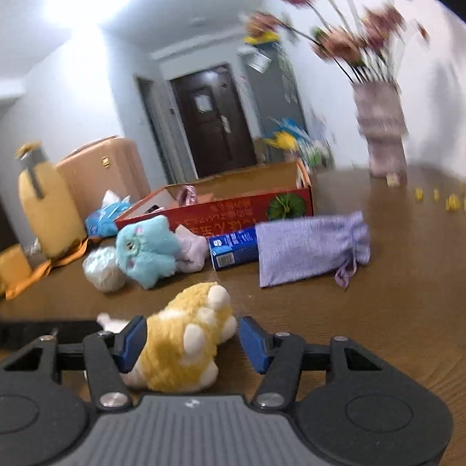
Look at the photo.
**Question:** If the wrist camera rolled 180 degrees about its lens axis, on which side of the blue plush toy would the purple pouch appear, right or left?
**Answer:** left

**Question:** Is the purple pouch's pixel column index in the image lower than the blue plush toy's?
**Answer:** no

